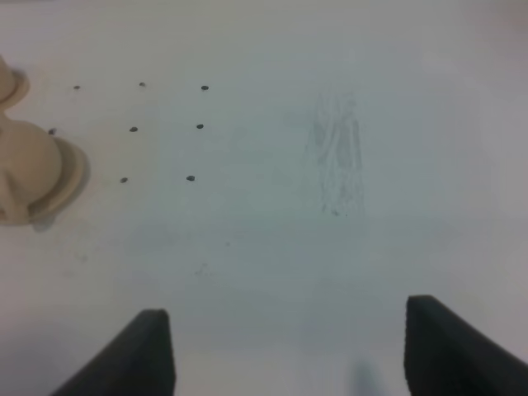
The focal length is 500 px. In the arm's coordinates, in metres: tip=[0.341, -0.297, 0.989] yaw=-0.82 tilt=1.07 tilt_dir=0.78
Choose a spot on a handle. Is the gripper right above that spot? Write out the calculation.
Handle: pixel (15, 210)
Spot straight below the gripper: below the picture
Offset right in the picture: about -0.218 m
Offset up in the picture: about 0.216 m
Picture right, in the arm's axes = (cos(yaw), sin(yaw)) = (cos(-0.82), sin(-0.82)) = (0.682, -0.731)
Picture up, in the arm's axes = (-sin(yaw), cos(yaw)) = (0.731, 0.682)
Move = offset right * picture right + offset up * picture up = -0.218 * (0.682, -0.731) + 0.216 * (0.731, 0.682) = (0.009, 0.307) m
New position = tip + move = (0.341, -0.297) + (0.009, 0.307) = (0.350, 0.010) m
Distance to move = sqrt(0.009^2 + 0.307^2) = 0.307 m
Lined up (within 0.02 m)? 0.307 >= 0.02, so no
